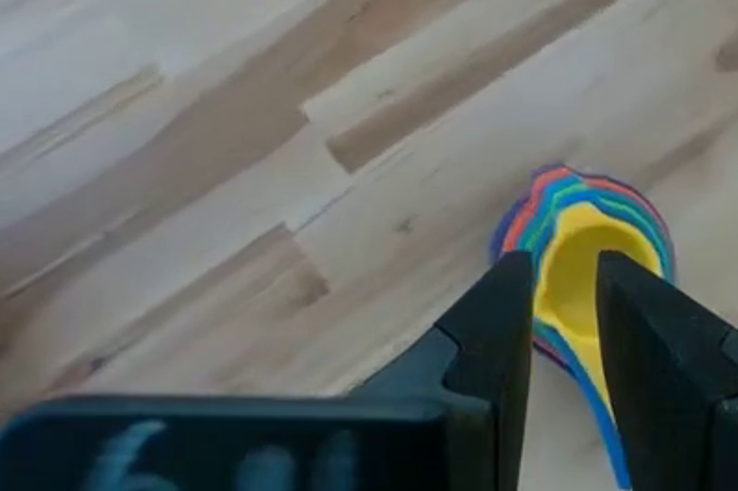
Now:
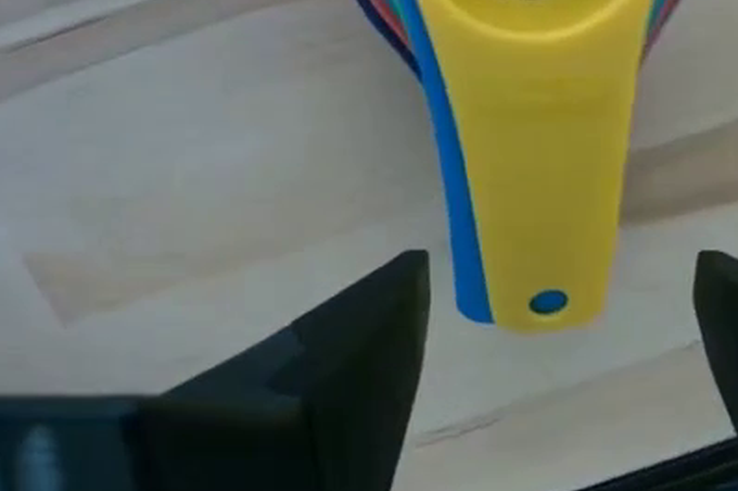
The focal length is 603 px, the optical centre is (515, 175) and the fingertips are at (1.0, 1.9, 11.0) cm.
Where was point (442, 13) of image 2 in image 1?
[576, 342]
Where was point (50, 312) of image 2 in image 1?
out of view
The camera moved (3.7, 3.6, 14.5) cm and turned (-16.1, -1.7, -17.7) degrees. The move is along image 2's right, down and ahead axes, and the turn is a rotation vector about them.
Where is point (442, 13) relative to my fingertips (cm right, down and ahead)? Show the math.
Same point in image 1: (576, 342)
Lens distortion: small
Without the rotation = (576, 342) rotated by (16.1, 1.7, 17.7) degrees = (565, 184)
Disparity in y = 184 − 13 = 171 px
Pixels from centre = 184 − 175 = 9 px
Depth = (focal length × move down − pixels from centre × move ahead) / disparity = (603 × 3.6 − 9 × 14.5) / 171 = (2170.8 − 130.5) / 171 = 2040.3 / 171 = 11.9 cm
Right of the camera = (x − centre x) × depth / focal length = (442 − 515) × 11.9 / 603 = -1.4 cm
Down from the camera = (y − centre y) × depth / focal length = (13 − 175) × 11.9 / 603 = -3.2 cm
Offset = (right, down, depth) − fingertips = (-1.4, -3.2, 11.9) − (1.0, 1.9, 11.0) = (-2.4, -5.1, 0.9) cm
If I closed now, would that point be between the fingertips? no
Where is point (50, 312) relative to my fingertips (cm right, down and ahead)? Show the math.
Same point in image 1: out of view, so can't triangulate
Estimated depth ≈ 20.3 cm
Right of the camera ≈ -15.9 cm
Down from the camera ≈ 4.7 cm
Offset = (right, down, depth) − fingertips = (-15.9, 4.7, 20.3) − (1.0, 1.9, 11.0) = (-16.9, 2.8, 9.3) cm
If I closed now, would that point be between the fingertips? no
